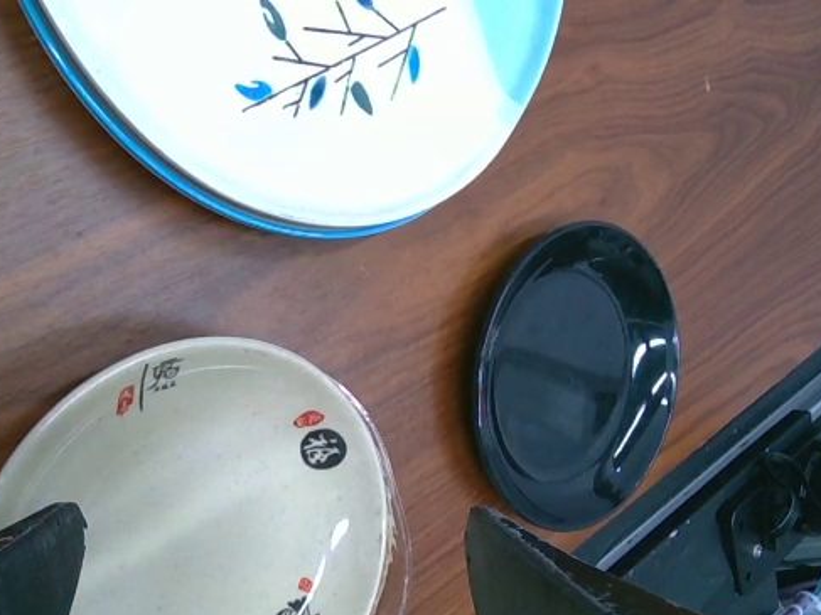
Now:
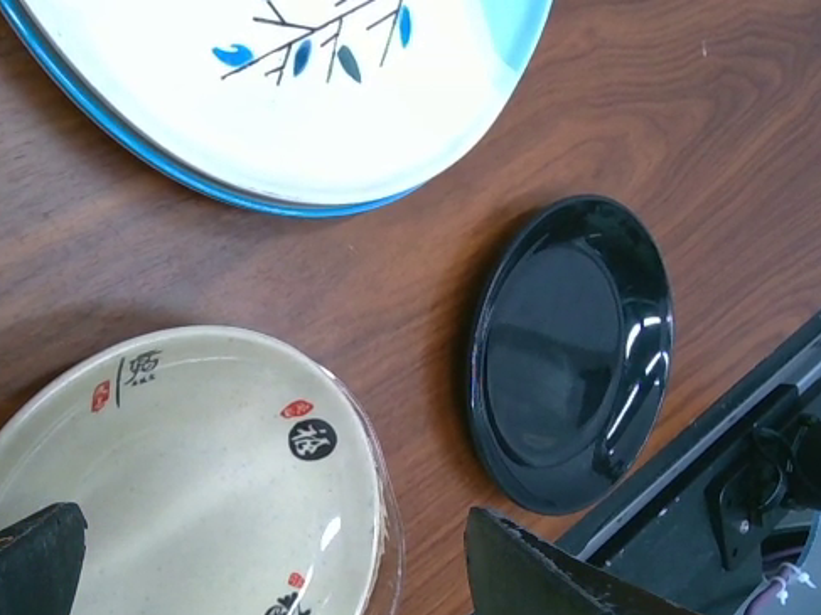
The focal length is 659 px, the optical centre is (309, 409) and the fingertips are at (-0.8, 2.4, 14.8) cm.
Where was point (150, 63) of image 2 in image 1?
[178, 96]
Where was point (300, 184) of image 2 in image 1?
[316, 208]
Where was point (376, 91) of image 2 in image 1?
[387, 122]
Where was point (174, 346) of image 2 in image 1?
[194, 354]
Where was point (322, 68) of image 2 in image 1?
[336, 101]
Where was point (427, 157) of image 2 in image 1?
[436, 183]
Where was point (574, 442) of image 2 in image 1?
[581, 459]
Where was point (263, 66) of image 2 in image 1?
[281, 100]
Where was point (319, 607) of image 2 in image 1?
[327, 612]
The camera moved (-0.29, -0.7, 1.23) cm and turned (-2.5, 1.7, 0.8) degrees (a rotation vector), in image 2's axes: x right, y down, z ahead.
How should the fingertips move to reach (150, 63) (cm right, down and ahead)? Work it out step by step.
Match in image 1: (178, 96)
Lens distortion: small
With the camera's turn undone = (178, 96) rotated by (2.5, -1.7, -0.8) degrees = (150, 60)
Shift in y = 60 - 63 = -3 px, too small to triangulate
Depth by eye ≈ 17.9 cm
Right of the camera = (x - centre x) * depth / focal length = (150 - 309) * 17.9 / 659 = -4.3 cm
Down from the camera = (y - centre y) * depth / focal length = (63 - 409) * 17.9 / 659 = -9.4 cm
Offset = (right, down, depth) - fingertips = (-4.3, -9.4, 17.9) - (-0.8, 2.4, 14.8) = (-3.5, -11.8, 3.1) cm
Between the fingers? no
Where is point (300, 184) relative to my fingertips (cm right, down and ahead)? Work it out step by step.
Match in image 1: (316, 208)
Lens distortion: small
With the camera's turn undone = (316, 208) rotated by (2.5, -1.7, -0.8) degrees = (293, 176)
Shift in y = 176 - 184 = -8 px, too small to triangulate
Depth by eye ≈ 20.8 cm
Right of the camera = (x - centre x) * depth / focal length = (300 - 309) * 20.8 / 659 = -0.3 cm
Down from the camera = (y - centre y) * depth / focal length = (184 - 409) * 20.8 / 659 = -7.1 cm
Offset = (right, down, depth) - fingertips = (-0.3, -7.1, 20.8) - (-0.8, 2.4, 14.8) = (0.5, -9.5, 6.0) cm
Between the fingers? no
